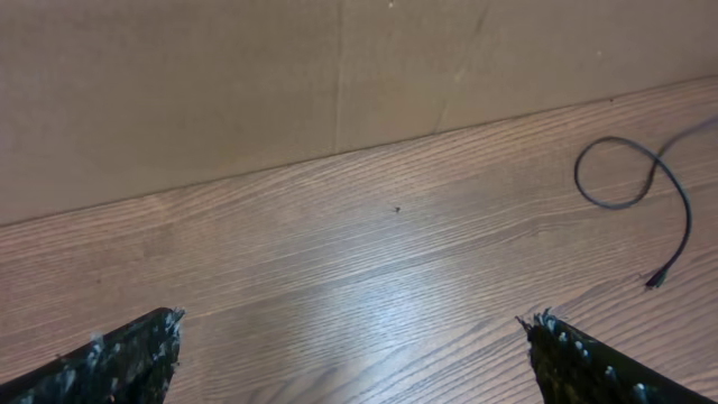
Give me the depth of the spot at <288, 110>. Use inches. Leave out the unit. 15.4
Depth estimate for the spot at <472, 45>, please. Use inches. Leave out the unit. 15.0
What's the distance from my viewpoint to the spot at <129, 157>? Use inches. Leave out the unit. 15.3
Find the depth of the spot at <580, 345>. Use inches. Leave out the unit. 3.0
